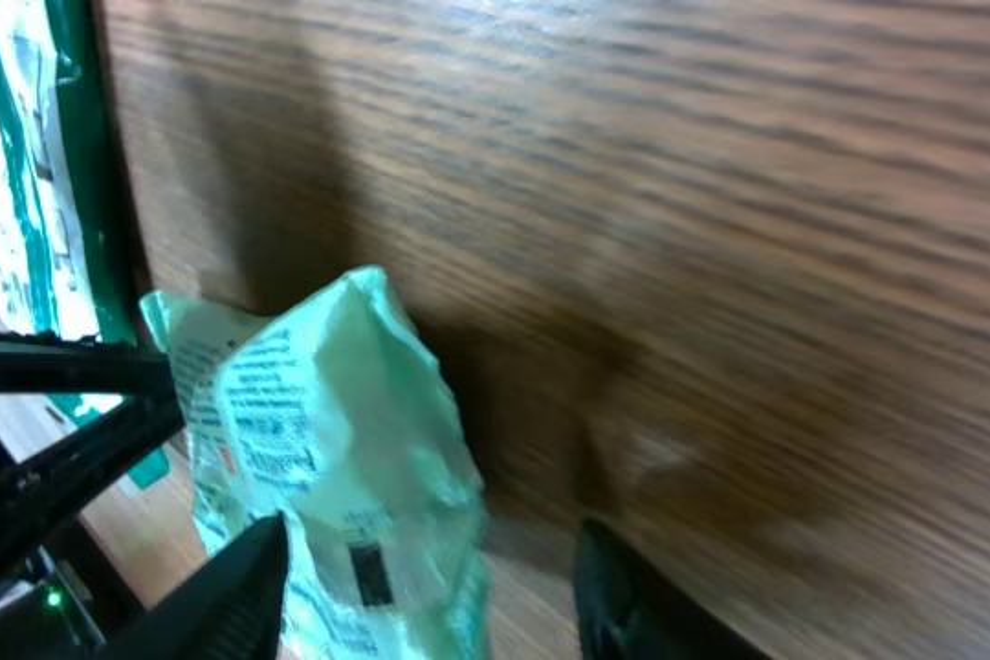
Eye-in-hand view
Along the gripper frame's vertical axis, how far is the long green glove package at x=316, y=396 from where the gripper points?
Up: 2.0 centimeters
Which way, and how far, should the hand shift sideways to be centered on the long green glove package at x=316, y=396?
Left: 1.9 centimeters
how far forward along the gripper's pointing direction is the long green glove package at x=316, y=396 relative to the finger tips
1.2 centimeters
